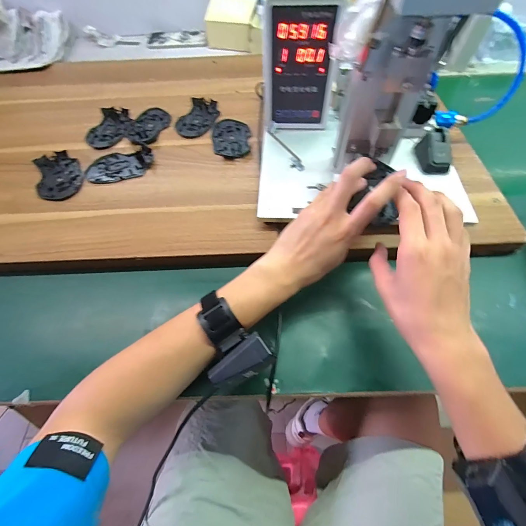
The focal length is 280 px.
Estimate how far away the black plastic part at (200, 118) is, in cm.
55.9
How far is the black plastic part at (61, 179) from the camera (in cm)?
48.6
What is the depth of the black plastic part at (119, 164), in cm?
49.6
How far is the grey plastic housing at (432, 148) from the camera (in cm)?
42.9
